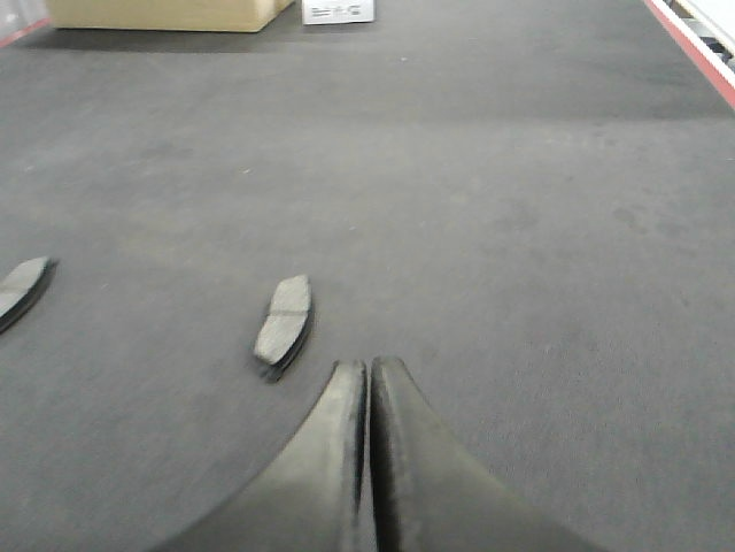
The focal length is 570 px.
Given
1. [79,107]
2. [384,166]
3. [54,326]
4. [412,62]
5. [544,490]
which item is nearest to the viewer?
[544,490]

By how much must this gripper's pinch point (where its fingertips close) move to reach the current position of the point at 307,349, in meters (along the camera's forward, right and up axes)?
(0.331, -0.048, -0.043)

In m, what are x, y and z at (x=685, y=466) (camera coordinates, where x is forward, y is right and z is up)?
(0.359, 0.200, -0.131)

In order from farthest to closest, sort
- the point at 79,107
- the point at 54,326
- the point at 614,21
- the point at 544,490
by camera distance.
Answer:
the point at 614,21 > the point at 79,107 > the point at 54,326 > the point at 544,490

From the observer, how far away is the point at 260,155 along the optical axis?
2.348ft

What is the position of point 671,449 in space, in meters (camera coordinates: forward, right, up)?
(0.369, 0.197, -0.123)

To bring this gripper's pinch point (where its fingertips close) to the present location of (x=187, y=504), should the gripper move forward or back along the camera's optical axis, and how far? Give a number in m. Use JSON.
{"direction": "forward", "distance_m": 0.237}

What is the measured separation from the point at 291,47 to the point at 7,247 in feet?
2.086

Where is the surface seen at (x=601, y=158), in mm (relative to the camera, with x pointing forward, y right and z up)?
(666, 274, 117)

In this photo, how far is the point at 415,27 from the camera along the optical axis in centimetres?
111.0

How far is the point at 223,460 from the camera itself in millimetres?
379

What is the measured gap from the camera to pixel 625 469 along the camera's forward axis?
36.0cm

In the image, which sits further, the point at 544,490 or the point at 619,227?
the point at 619,227

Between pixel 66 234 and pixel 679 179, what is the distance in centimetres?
65.7

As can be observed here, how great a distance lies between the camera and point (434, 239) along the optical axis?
0.557 meters

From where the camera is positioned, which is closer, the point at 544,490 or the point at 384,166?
the point at 544,490

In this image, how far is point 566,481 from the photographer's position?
14.03 inches

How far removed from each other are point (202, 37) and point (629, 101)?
2.594 ft

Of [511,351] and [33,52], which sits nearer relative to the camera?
[511,351]

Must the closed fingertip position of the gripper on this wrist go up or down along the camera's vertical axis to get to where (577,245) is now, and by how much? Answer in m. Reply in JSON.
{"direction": "up", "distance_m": 0.042}

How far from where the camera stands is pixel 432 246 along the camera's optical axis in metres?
0.548

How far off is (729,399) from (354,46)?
33.34 inches

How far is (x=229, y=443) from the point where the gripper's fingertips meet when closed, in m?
0.300

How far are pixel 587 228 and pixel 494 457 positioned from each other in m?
0.278

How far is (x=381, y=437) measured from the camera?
94 millimetres

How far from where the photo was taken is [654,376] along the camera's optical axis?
1.358 ft

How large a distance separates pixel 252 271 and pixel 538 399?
10.93 inches
